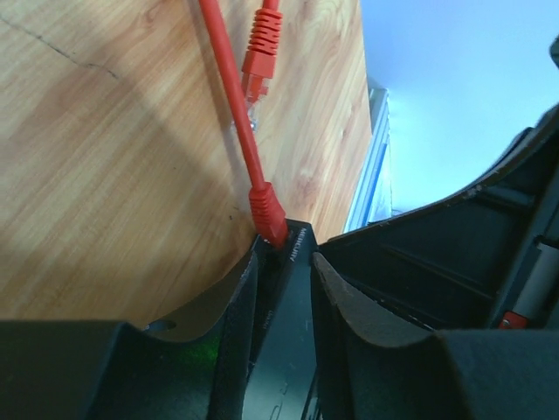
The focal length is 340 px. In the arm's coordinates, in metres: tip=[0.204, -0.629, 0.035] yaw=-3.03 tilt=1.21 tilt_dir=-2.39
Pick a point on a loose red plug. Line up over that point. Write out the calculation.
Loose red plug: pixel (262, 39)
Going straight down, the gripper lands at: (240, 251)
Error right in the image ≈ -0.011 m (measured parallel to the ground, though from here the point appears right of the landing spot)
Error up in the image ≈ 0.086 m
Image right, in the arm's axes = (cos(yaw), sin(yaw)) = (cos(-3.03), sin(-3.03)) = (-0.994, -0.111)
Image up, in the arm's axes = (-sin(yaw), cos(yaw)) = (0.111, -0.994)
Move = error right · image right + error up · image up = -0.011 · (-0.994, -0.111) + 0.086 · (0.111, -0.994) = (0.020, -0.084) m
New position = tip + move = (0.204, -0.629) + (0.020, -0.084) = (0.224, -0.713) m
Length of the move = √(0.020² + (-0.084)²) = 0.086 m
Lined up already (within 0.02 m)? 0.086 ≥ 0.02, so no
